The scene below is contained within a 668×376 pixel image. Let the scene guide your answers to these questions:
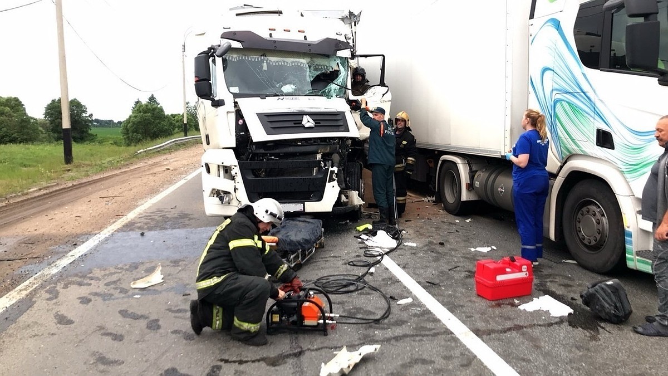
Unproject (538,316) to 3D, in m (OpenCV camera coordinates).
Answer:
(1.70, 1.07, 4.17)

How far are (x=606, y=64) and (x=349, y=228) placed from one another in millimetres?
4190

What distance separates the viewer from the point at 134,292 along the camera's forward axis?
5.14 m

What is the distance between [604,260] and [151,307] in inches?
174

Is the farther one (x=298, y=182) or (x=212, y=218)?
(x=212, y=218)

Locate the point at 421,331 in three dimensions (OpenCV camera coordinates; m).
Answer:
(0.69, 1.13, 3.94)

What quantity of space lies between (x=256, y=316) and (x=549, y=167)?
3808 millimetres

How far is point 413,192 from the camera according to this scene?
1133 cm

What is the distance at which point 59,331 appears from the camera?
421cm

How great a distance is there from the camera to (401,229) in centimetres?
760

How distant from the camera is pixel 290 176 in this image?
6965 millimetres

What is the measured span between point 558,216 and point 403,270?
6.10 feet

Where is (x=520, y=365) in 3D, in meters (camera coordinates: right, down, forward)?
(1.24, 1.18, 3.34)

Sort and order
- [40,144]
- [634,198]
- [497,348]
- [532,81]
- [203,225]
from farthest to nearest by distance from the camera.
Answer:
[40,144] → [203,225] → [532,81] → [634,198] → [497,348]

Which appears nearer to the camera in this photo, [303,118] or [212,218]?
[303,118]

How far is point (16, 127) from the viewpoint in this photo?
2163 inches

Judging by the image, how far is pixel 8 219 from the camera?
9352mm

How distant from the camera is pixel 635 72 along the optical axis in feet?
14.6

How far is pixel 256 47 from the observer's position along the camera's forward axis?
24.7 feet

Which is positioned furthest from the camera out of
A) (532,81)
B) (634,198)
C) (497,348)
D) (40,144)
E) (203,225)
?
(40,144)

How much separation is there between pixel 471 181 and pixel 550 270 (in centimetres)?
266

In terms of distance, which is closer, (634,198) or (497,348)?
(497,348)

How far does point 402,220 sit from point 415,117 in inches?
90.9
